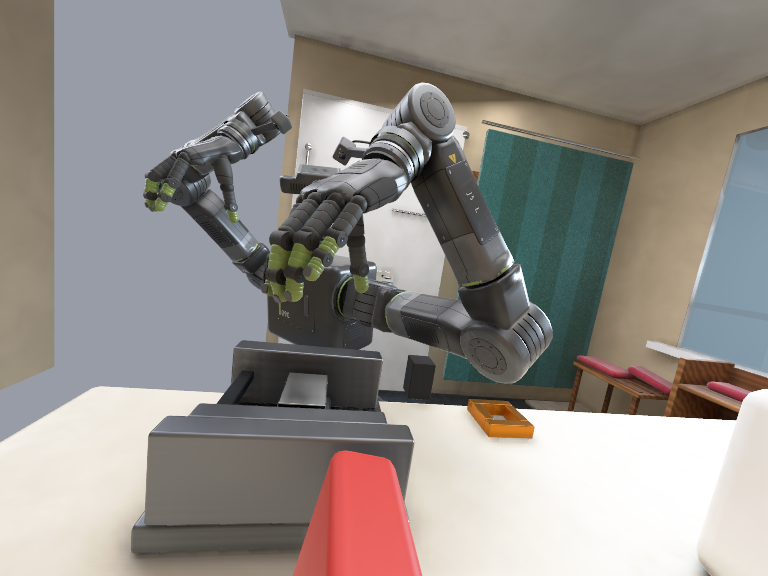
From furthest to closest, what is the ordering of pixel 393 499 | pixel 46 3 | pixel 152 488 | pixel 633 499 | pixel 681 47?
pixel 46 3, pixel 681 47, pixel 633 499, pixel 152 488, pixel 393 499

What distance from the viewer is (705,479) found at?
492mm

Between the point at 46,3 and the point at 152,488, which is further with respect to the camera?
the point at 46,3

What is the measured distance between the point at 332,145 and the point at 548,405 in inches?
113.39

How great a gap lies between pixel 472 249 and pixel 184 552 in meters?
0.418

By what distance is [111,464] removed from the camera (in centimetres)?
35.3

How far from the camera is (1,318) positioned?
1774 millimetres

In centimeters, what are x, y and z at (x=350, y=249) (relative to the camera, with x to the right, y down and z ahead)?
(-3.8, -4.4, 33.0)

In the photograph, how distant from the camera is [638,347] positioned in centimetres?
234.4

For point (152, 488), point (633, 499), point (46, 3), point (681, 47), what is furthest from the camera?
point (46, 3)

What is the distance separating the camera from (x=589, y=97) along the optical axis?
2265 mm

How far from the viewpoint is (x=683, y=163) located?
2.189 metres

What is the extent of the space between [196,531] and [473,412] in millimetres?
470

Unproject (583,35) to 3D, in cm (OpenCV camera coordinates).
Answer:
(116.4, -147.4, 169.7)

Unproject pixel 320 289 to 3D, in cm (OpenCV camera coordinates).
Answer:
(-15.3, 0.4, 70.0)

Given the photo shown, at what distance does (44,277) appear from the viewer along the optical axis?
2.006 meters

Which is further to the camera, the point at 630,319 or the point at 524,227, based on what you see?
the point at 630,319

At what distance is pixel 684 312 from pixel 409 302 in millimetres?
2588

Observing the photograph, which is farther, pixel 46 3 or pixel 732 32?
pixel 46 3

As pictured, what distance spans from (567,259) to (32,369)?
12.918 feet

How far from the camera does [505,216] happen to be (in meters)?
2.134

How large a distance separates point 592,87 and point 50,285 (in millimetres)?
4159

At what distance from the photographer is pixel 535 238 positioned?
7.210ft
